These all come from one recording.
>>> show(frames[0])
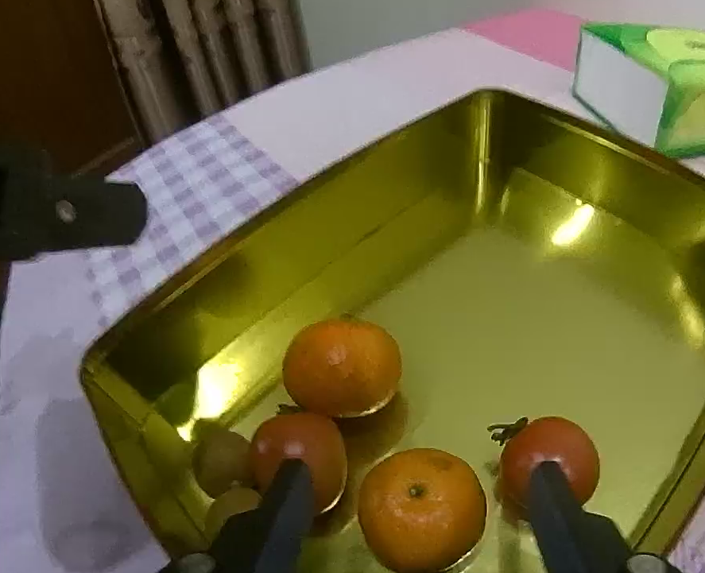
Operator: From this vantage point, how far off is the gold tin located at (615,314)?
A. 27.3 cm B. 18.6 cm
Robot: B
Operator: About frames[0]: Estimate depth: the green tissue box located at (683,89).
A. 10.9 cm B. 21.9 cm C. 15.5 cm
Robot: B
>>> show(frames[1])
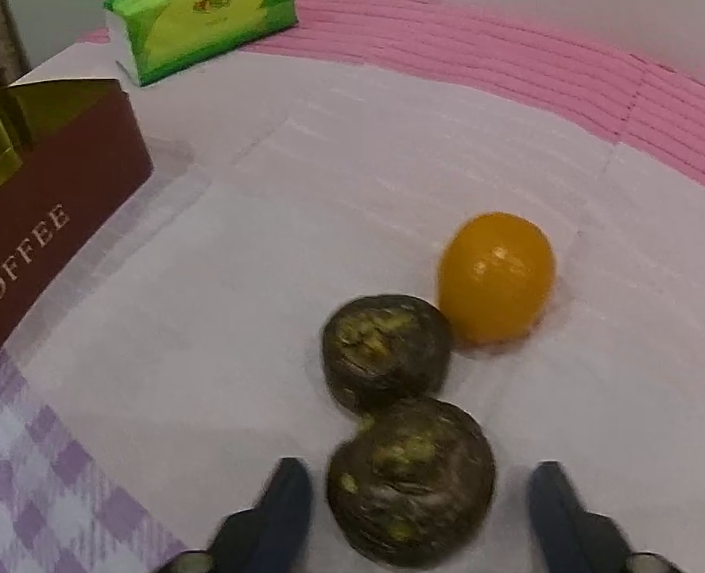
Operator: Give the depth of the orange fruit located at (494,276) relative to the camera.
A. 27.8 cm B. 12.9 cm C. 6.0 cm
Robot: B
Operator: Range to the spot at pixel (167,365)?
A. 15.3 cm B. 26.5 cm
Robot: A
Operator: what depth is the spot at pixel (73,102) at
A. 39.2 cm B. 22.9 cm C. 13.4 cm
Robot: B
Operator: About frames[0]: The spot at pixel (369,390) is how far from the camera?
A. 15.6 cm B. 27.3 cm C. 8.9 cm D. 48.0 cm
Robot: A
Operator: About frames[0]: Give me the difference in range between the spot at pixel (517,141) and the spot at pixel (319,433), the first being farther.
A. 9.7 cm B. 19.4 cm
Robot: A
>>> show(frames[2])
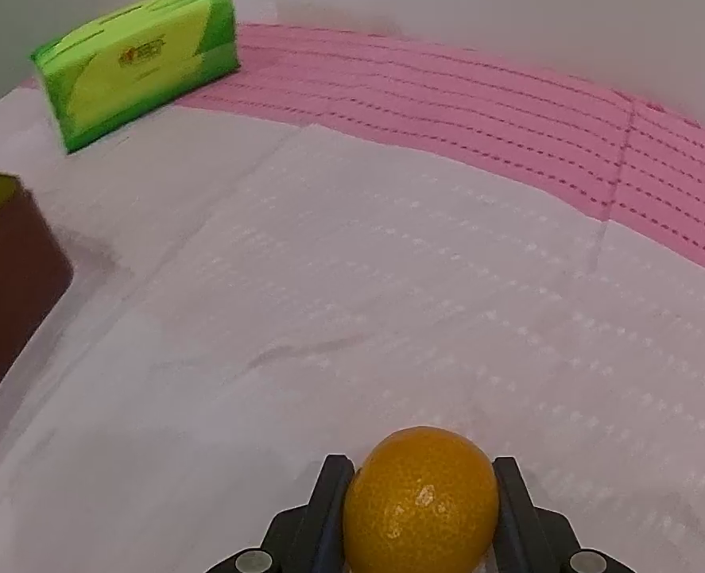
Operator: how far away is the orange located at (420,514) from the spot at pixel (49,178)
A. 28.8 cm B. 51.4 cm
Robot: A
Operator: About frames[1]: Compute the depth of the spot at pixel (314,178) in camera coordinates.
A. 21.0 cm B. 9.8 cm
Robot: A
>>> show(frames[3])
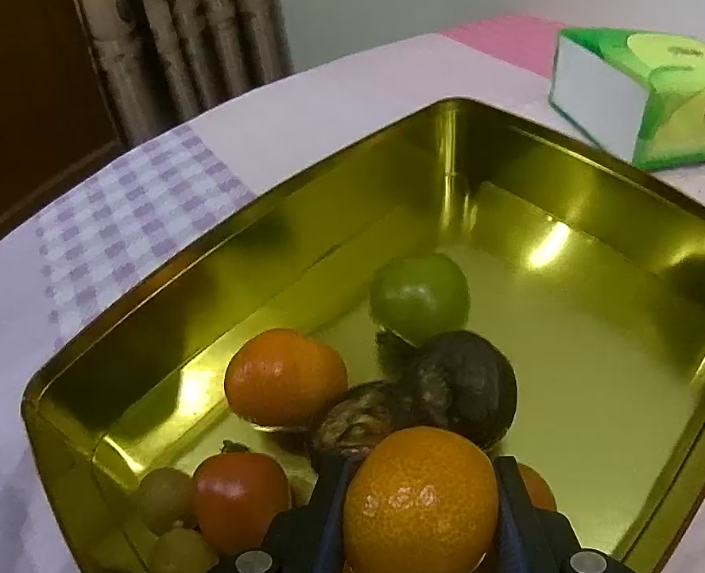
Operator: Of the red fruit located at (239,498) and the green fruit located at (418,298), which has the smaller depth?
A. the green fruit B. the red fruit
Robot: B
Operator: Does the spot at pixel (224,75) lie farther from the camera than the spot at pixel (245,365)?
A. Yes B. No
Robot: A
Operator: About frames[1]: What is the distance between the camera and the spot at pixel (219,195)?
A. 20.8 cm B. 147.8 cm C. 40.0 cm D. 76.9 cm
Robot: A
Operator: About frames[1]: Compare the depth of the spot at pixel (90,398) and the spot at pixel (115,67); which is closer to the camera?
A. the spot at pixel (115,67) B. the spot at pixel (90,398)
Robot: B
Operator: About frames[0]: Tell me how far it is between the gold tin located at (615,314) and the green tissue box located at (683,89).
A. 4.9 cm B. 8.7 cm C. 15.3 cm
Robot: C
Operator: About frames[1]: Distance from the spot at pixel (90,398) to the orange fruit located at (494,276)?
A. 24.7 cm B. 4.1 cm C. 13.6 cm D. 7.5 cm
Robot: C
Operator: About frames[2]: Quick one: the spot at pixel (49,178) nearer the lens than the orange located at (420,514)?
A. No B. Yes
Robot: A
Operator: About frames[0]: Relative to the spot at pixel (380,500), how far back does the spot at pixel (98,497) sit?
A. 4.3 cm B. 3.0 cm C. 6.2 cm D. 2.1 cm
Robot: A
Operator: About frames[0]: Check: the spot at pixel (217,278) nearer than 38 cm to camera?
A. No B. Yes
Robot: B
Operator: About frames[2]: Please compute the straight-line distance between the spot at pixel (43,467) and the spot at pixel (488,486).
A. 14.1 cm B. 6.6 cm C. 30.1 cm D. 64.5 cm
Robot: A
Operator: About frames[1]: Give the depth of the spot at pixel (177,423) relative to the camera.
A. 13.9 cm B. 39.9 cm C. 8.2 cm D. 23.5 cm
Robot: A
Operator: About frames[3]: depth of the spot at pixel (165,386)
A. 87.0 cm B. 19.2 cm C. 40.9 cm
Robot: B
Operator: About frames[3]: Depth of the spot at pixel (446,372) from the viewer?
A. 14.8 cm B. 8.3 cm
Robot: A
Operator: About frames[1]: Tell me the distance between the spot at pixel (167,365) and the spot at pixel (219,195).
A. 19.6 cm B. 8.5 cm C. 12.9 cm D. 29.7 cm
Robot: B
